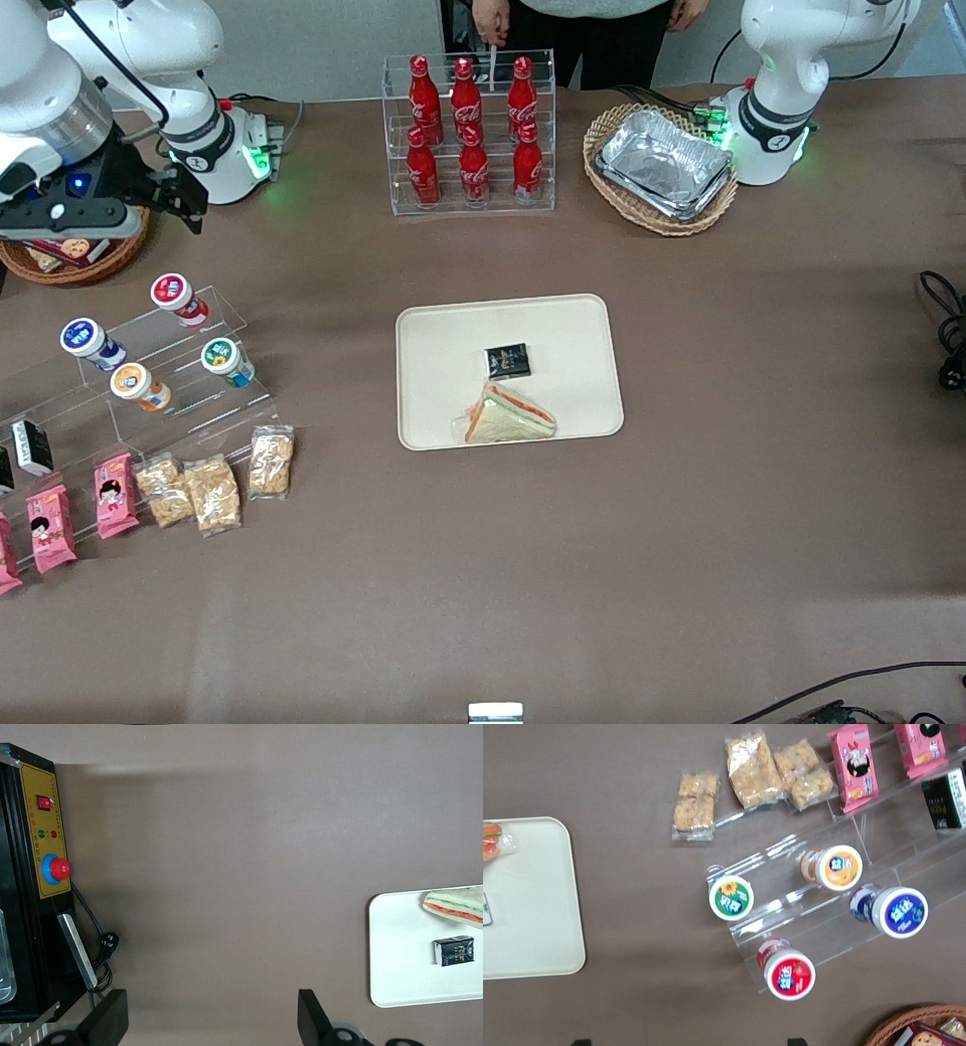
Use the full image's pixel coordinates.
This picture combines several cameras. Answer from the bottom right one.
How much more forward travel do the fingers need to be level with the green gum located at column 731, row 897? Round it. The forward distance from the fingertips along the approach axis to the green gum located at column 731, row 897 is 27 cm.
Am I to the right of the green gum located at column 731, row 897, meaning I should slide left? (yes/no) no
